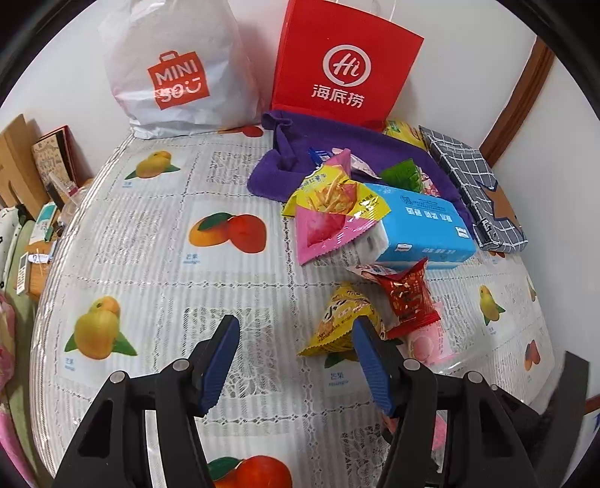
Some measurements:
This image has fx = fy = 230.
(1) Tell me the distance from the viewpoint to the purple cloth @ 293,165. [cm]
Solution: 30.6 cm.
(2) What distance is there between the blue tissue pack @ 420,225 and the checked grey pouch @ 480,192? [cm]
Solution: 39.8 cm.
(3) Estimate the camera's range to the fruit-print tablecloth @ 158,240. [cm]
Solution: 21.0 cm.
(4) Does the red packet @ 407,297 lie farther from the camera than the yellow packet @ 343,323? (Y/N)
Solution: Y.
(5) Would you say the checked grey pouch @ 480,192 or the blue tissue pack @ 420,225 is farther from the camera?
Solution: The checked grey pouch.
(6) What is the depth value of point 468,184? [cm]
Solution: 33.9 cm.
